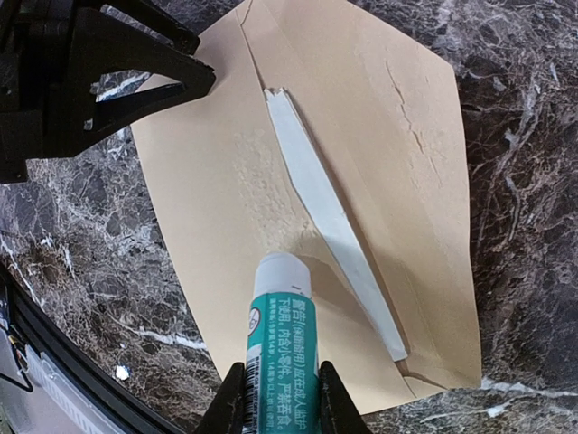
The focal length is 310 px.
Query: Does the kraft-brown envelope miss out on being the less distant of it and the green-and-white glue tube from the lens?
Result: yes
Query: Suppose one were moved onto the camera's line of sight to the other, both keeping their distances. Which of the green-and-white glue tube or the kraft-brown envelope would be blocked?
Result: the kraft-brown envelope
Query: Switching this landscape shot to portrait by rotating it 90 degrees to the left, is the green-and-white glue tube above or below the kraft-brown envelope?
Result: below
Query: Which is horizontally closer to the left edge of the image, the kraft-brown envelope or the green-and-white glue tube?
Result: the green-and-white glue tube
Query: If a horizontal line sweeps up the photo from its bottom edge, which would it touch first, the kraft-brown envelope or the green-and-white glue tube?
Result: the green-and-white glue tube
